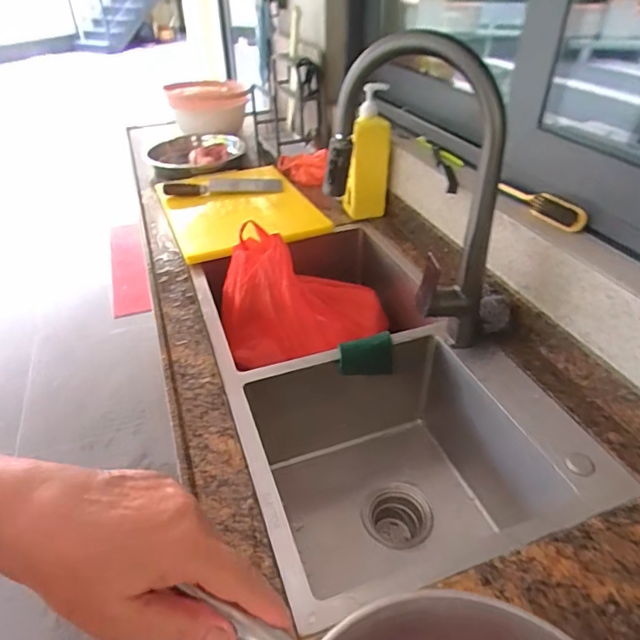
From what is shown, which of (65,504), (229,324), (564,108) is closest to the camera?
(65,504)

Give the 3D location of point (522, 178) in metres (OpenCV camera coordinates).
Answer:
(0.396, -0.276, 0.952)

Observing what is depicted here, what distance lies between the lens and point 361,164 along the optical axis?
1468 millimetres

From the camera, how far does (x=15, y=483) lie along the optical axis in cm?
27.4

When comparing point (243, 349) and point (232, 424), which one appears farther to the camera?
point (243, 349)

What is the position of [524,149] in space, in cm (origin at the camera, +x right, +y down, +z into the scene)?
(37.7, -31.3, 89.5)

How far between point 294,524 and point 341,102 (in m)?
0.709

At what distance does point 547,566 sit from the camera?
505 mm

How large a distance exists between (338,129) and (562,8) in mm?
390

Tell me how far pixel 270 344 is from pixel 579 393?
1.852 feet

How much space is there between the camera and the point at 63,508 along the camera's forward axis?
0.266 meters

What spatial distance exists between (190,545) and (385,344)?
1.980 feet

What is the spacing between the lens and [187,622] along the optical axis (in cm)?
27.0

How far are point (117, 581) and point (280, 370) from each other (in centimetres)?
53.4

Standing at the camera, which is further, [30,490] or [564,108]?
[564,108]

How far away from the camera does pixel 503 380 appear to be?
29.87 inches

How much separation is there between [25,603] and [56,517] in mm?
1220

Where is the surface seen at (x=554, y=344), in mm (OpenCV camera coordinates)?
(374, 39, 777)

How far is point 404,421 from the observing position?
3.047ft

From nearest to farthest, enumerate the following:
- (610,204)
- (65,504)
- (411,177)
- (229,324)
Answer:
(65,504) → (610,204) → (229,324) → (411,177)

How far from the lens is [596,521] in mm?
546

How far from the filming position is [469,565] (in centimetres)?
51.9

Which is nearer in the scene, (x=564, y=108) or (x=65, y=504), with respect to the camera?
(x=65, y=504)
